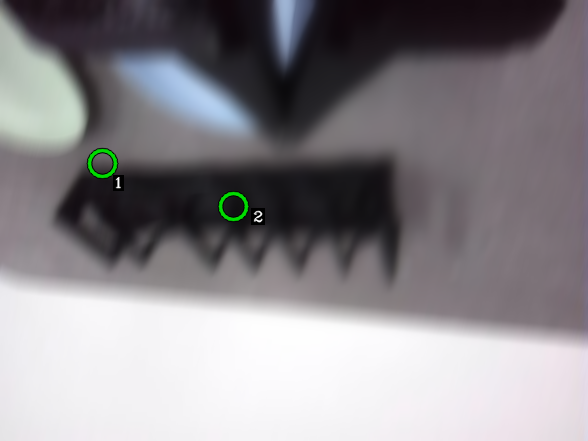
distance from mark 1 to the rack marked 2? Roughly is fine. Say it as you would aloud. one hundred ninety-eight millimetres
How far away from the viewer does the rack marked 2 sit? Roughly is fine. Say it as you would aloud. four hundred forty-five millimetres
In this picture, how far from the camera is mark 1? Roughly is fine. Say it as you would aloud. five hundred twenty-three millimetres
